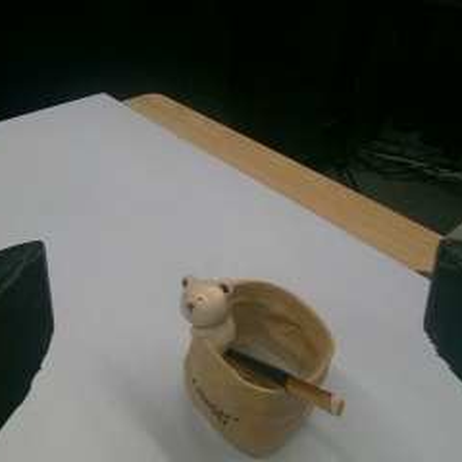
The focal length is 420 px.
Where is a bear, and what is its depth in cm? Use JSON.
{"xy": [206, 293], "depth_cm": 21.6}
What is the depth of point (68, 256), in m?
0.38
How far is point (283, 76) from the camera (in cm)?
154.8
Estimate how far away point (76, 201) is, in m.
0.45
